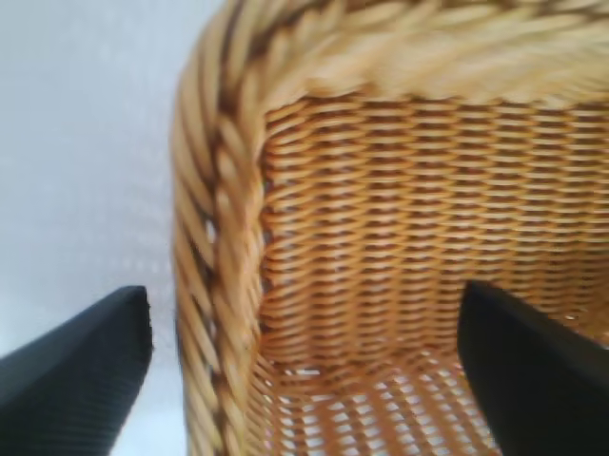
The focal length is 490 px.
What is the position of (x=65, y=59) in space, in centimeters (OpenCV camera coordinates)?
(-7.6, -4.9, 15.5)

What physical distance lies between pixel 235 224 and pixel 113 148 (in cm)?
7.6

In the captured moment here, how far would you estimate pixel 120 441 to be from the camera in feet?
0.650

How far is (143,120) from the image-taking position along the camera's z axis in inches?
6.61

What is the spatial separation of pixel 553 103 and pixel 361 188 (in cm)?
9.3

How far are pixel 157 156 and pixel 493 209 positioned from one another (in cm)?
14.5

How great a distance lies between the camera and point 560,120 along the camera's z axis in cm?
21.7

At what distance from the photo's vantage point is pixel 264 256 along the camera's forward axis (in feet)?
0.626

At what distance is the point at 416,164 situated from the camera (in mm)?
201

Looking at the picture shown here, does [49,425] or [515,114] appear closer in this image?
[49,425]

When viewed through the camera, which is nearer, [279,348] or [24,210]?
[24,210]

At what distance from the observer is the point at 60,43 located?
153 millimetres

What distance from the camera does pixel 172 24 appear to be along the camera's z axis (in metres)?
0.162

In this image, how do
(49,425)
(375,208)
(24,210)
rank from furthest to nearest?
1. (375,208)
2. (24,210)
3. (49,425)

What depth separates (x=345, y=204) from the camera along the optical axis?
19.3cm

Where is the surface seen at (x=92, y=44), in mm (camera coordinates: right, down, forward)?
(-68, -54, 156)

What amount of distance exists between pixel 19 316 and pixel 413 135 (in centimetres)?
15.9

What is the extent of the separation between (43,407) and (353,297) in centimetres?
14.7

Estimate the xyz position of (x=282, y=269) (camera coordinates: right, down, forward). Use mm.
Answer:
(-11, 22, 195)

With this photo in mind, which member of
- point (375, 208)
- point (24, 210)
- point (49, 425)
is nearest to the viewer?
point (49, 425)

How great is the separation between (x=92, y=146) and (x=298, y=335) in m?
0.110

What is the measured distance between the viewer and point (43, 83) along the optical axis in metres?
0.154

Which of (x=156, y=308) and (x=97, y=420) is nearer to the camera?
(x=97, y=420)
